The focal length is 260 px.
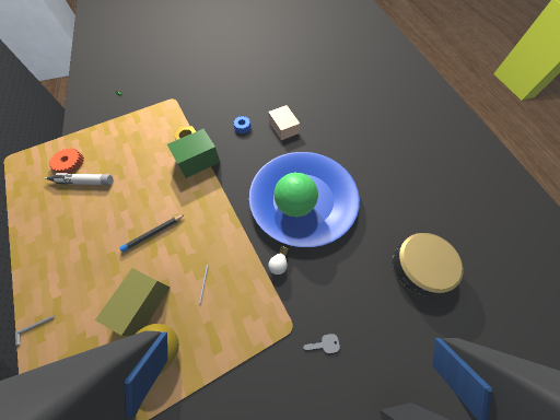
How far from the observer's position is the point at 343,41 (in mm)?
651

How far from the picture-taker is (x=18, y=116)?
0.884 meters

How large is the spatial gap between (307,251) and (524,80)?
2005 millimetres

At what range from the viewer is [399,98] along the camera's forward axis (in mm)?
555

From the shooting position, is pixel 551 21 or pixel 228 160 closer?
pixel 228 160

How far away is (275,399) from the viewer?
31.6 cm

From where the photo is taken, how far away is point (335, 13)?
70.9 cm

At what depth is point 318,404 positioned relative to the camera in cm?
31.4

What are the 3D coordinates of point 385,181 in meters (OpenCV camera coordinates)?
(0.186, -0.051, 0.460)

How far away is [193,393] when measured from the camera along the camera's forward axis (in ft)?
1.048

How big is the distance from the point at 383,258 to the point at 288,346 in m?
0.188

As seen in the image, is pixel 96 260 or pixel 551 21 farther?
pixel 551 21

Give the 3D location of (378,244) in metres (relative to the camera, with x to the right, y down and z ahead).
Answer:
(0.154, 0.054, 0.406)

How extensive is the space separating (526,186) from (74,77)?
946 mm

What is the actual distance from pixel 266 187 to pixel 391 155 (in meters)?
0.242

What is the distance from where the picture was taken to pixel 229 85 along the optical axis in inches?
22.74

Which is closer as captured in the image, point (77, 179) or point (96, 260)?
point (96, 260)
